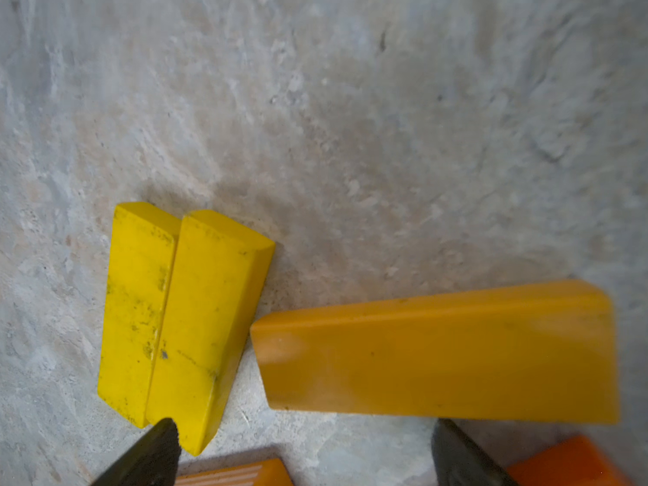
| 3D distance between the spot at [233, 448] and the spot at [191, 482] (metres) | 0.028 |
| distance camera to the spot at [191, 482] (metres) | 0.128 |
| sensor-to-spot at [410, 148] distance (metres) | 0.087 |
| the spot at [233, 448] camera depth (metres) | 0.127 |
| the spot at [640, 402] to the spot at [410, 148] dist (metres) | 0.087 |
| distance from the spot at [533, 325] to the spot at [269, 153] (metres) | 0.086 |
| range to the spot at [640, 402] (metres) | 0.081 |
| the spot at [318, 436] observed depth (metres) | 0.113 |
